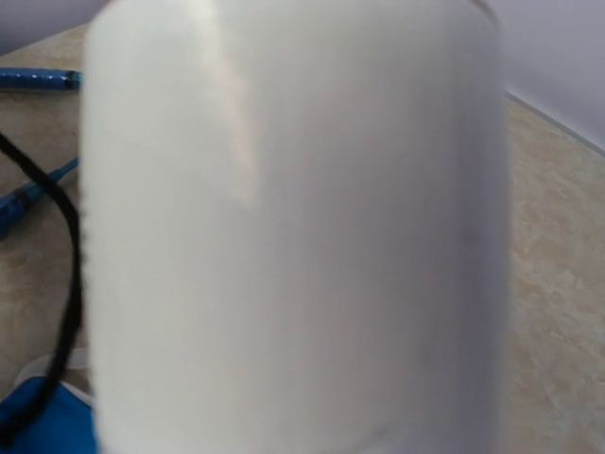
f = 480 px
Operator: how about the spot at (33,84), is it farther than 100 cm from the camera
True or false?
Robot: False
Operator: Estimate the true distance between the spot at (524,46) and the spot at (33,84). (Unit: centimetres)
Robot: Roughly 60.6 cm
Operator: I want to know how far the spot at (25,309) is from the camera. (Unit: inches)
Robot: Roughly 13.8 in
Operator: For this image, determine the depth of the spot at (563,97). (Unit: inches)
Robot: Roughly 21.5 in
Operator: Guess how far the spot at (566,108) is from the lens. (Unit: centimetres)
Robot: Roughly 54.8 cm
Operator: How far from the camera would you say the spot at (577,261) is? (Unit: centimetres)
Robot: Roughly 40.3 cm
